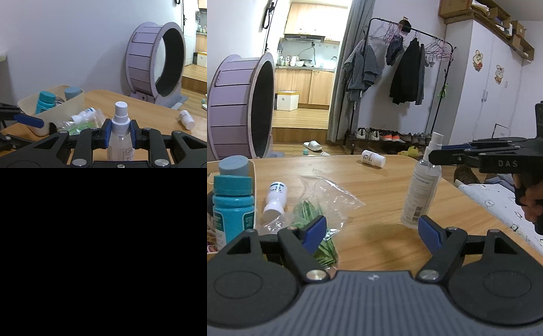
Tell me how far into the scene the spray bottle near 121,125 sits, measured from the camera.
12.9cm
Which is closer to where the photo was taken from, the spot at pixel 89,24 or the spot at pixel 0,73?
the spot at pixel 0,73
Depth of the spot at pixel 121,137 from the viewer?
13.6cm
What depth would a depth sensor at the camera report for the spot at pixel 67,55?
102.0cm
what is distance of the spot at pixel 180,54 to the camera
148.6cm
